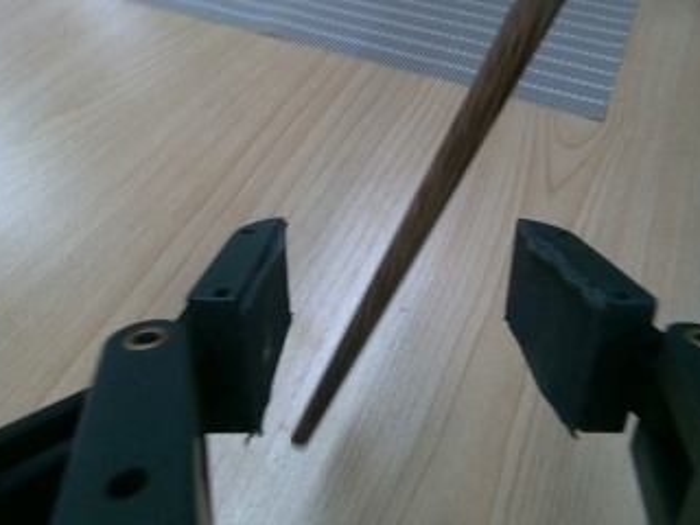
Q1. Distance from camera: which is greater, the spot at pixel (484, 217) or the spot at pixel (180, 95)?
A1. spot at pixel (180, 95)

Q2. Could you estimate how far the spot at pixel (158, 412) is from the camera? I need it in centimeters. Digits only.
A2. 6.2

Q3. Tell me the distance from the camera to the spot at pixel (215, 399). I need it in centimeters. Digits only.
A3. 8.4

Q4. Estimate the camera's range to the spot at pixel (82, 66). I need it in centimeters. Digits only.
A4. 26.2

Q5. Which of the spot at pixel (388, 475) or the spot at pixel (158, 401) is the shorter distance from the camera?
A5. spot at pixel (158, 401)

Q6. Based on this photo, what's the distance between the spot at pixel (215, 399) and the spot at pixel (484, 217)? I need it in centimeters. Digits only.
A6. 13.7

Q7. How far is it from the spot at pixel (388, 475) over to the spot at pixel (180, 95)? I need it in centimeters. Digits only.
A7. 20.5

